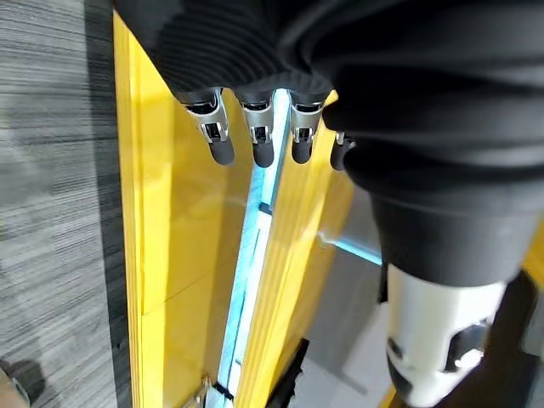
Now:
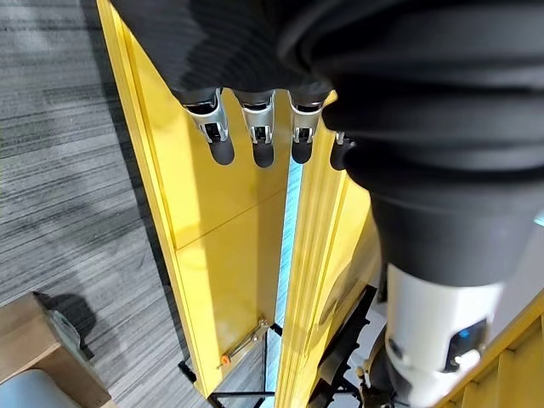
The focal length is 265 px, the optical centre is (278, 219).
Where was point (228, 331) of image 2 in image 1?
[174, 391]
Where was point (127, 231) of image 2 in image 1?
[90, 296]
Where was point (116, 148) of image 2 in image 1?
[97, 226]
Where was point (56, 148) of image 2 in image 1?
[48, 229]
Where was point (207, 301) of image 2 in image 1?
[161, 361]
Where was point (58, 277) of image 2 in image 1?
[21, 344]
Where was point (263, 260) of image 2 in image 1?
[212, 318]
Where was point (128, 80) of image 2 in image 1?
[136, 194]
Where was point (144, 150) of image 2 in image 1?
[136, 239]
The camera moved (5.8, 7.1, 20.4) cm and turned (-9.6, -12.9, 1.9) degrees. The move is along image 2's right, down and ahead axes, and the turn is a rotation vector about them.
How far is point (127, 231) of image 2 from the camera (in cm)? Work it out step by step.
Same point in image 1: (90, 296)
Lens distortion: small
With the camera's turn undone = (90, 296) rotated by (9.6, 12.9, -1.9) degrees = (174, 248)
Parallax in x = 174 - 127 = 47 px
Pixels from centre = 174 - 278 = -104 px
Depth = (focal length · move right - pixels from centre · move ahead) / parallax = (265 · 5.8 - (-104) · 20.4) / 47 = (1537 - (-2121.6)) / 47 = 3658.6 / 47 = 77.8 cm
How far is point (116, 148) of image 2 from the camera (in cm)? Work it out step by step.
Same point in image 1: (97, 226)
Lens distortion: small
With the camera's turn undone = (97, 226) rotated by (9.6, 12.9, -1.9) degrees = (173, 187)
Parallax in x = 173 - 116 = 57 px
Pixels from centre = 173 - 278 = -105 px
Depth = (focal length · move right - pixels from centre · move ahead) / parallax = (265 · 5.8 - (-105) · 20.4) / 57 = (1537 - (-2142)) / 57 = 3679 / 57 = 64.5 cm
